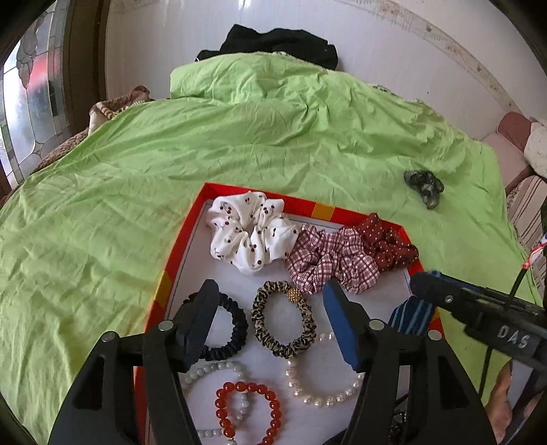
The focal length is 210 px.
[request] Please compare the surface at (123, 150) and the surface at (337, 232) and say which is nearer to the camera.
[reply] The surface at (337, 232)
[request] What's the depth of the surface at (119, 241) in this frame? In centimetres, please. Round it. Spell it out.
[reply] Seventeen centimetres
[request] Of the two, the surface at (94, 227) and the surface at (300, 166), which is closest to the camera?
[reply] The surface at (94, 227)
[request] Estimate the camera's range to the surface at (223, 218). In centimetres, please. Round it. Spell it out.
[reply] Nineteen centimetres
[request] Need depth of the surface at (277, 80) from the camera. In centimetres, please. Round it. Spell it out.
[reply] Forty-two centimetres
